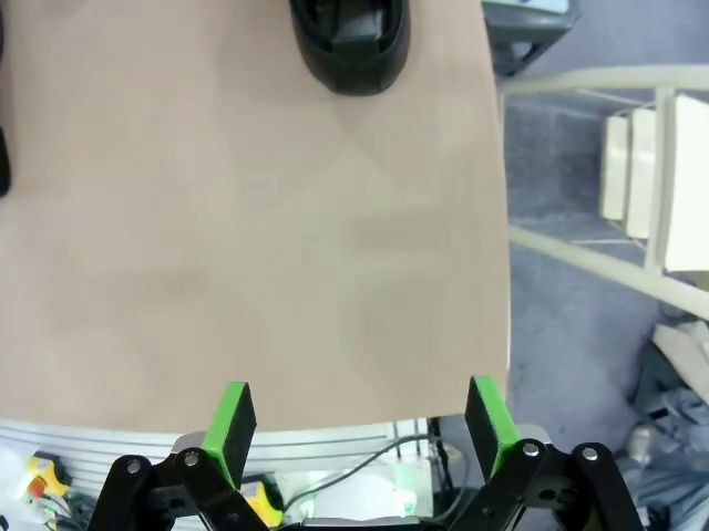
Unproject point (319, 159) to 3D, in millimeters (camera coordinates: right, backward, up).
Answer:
(-27, -303, 88)

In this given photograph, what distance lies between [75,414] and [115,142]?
34.2cm

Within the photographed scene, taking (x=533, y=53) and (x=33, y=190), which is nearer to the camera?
(x=33, y=190)

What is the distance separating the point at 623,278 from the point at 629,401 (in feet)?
3.948

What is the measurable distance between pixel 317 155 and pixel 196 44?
139 mm

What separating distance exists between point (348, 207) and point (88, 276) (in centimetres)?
26.5

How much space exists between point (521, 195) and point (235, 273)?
107.5 centimetres

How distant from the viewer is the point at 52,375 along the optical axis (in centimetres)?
38.2

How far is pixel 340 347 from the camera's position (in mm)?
355

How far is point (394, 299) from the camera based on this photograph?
34.0 centimetres

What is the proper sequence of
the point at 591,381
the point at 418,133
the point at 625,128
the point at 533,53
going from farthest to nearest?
the point at 591,381 > the point at 625,128 > the point at 533,53 > the point at 418,133

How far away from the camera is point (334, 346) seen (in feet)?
1.166

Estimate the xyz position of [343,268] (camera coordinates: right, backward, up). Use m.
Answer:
(-0.008, -0.331, 0.004)

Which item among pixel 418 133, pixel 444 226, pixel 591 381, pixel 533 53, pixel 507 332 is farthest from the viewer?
pixel 591 381

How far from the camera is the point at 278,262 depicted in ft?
1.085

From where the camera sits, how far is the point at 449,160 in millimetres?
302

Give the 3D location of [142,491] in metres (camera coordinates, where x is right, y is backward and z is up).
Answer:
(-0.053, -0.081, -0.055)

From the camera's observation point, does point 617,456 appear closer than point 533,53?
No

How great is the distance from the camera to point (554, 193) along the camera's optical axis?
1.167m

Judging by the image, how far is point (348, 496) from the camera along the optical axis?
53.3 cm

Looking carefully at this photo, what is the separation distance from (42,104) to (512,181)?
119.2 cm

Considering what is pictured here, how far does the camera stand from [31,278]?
34.1cm

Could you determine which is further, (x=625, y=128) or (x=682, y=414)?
(x=682, y=414)
